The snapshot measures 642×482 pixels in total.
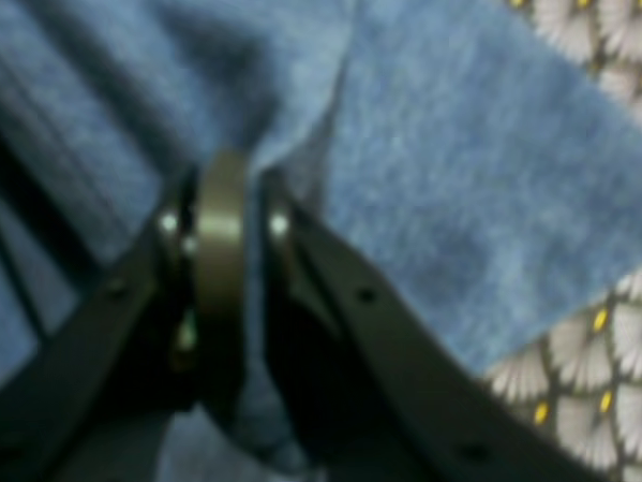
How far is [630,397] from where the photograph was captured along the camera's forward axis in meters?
0.221

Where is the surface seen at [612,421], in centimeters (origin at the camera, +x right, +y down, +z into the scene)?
(10.0, 6.3, 21.8)

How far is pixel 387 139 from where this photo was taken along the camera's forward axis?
0.166 metres

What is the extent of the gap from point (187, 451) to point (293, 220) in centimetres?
8.2

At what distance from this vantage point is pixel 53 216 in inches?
5.35

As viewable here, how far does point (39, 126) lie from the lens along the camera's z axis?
0.121 meters

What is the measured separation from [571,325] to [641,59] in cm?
9.6

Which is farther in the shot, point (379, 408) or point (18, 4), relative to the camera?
point (18, 4)

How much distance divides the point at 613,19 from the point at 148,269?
19.7cm

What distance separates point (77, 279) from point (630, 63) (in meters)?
0.197

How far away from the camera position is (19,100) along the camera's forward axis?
119 millimetres

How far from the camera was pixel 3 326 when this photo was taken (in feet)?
0.453

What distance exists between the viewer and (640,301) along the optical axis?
0.222m

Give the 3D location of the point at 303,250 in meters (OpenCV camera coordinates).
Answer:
(-0.003, 0.002, 0.094)

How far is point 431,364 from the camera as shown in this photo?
7.2 cm

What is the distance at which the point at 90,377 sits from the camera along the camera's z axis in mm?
65

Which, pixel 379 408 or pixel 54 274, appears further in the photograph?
pixel 54 274

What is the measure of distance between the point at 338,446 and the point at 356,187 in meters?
0.088

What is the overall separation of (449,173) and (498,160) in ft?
0.060

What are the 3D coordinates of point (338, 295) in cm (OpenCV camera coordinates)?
(0.2, 0.8, 8.3)
